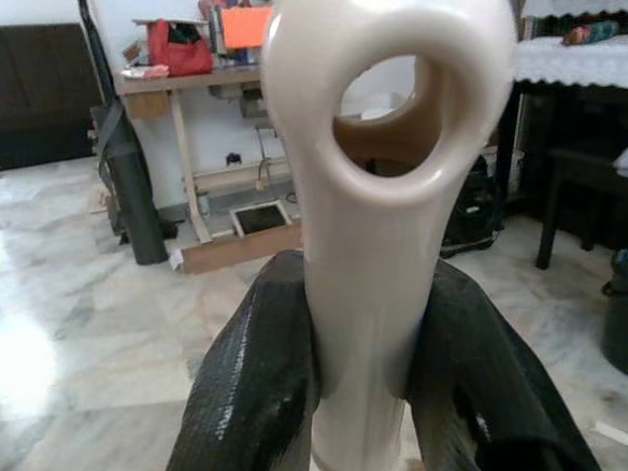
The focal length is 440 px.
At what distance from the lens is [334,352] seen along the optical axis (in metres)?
0.074

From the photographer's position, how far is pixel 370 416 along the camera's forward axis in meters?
0.087

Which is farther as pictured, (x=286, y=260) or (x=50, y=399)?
(x=50, y=399)

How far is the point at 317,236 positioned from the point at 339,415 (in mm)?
45

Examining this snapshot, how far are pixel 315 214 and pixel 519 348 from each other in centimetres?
3.8

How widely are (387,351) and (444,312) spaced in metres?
0.011

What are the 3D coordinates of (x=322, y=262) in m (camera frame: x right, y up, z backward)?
(0.001, -0.004, -0.065)

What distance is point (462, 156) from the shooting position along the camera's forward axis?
59 mm

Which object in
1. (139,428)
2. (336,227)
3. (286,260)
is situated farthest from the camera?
(139,428)

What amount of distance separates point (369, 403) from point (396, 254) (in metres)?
0.037

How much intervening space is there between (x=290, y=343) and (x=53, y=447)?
1225 mm

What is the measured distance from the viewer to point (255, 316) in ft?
0.233

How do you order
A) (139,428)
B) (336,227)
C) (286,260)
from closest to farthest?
(336,227), (286,260), (139,428)

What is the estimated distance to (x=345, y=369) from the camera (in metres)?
0.076

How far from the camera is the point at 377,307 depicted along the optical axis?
0.066 meters

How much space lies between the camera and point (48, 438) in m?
1.045

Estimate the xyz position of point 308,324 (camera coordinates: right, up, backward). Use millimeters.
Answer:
(-1, -15, -72)

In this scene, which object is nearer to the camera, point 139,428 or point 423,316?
point 423,316

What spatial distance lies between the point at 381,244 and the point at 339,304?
13 millimetres

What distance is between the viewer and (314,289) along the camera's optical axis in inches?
2.74

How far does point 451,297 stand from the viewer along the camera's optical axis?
74mm

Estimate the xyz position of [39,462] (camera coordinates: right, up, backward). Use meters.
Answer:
(-0.617, -0.512, -0.990)

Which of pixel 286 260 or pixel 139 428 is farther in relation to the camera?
pixel 139 428
